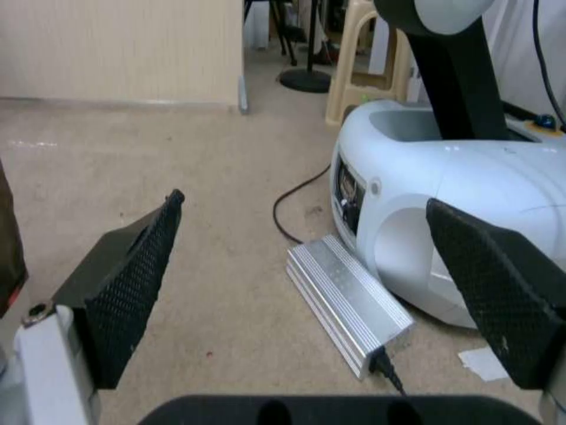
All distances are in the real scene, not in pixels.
<question>Distance from point <147, 124> to point <387, 78>? Round it. Use a full sentence.</question>
<answer>Going straight from point <387, 78> to point <147, 124> covers 118 cm.</answer>
<question>So is point <40, 177> further from the camera than 50 cm, would you say?</question>
<answer>yes</answer>
<question>At what distance from the camera does point <349, 136> appear? Round it. Use a full sentence.</question>
<answer>In camera coordinates, point <349, 136> has a depth of 67 cm.</answer>
<question>Can you tell how far point <325, 389> is from the camera? Round it. Use a full sentence.</question>
<answer>Relative to the camera, point <325, 389> sits at a depth of 45 cm.</answer>
